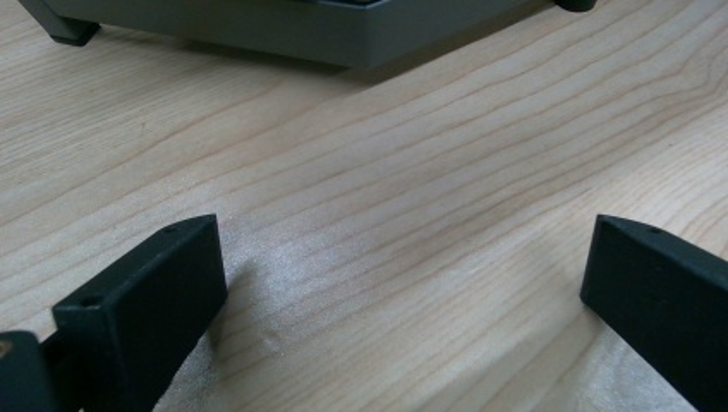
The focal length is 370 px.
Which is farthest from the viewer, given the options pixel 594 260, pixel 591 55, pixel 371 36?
pixel 591 55

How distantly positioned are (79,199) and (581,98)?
5.33 inches

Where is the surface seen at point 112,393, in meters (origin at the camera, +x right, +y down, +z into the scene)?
(-0.033, 0.025, 0.049)

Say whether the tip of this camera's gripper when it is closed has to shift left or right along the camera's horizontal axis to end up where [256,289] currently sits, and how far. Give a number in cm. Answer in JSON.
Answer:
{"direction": "left", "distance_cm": 3.3}

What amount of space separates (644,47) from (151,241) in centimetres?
14.6

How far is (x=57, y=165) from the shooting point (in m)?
0.095

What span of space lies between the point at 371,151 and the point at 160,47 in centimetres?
7.7

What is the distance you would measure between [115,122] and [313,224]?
6.4 cm

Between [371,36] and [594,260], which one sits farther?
[371,36]

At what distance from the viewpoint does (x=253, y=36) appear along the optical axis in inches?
3.84

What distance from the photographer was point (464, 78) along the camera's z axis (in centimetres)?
10.9

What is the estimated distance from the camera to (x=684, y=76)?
0.361 ft

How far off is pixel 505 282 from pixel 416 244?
0.068 feet

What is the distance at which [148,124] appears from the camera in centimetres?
10.1

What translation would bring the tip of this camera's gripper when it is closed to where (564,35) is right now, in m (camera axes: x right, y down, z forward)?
(0.054, -0.062, 0.005)

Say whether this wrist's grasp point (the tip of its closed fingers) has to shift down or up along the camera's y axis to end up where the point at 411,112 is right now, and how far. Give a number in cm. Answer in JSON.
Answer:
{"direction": "up", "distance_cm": 3.3}

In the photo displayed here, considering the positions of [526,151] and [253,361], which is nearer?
[253,361]

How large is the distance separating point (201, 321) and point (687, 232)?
0.352 ft

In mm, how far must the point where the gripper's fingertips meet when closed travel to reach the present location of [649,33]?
104

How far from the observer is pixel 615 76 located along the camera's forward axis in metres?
0.110

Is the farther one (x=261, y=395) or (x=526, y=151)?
(x=526, y=151)

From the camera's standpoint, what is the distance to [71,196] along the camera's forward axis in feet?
0.297

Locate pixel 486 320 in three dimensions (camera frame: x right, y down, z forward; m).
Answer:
(0.025, 0.024, 0.077)

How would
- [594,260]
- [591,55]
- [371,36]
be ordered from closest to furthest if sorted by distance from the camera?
[594,260], [371,36], [591,55]

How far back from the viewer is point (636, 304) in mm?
60

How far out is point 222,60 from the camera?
113 mm

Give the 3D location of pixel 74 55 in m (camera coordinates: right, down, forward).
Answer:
(-0.089, -0.046, 0.114)
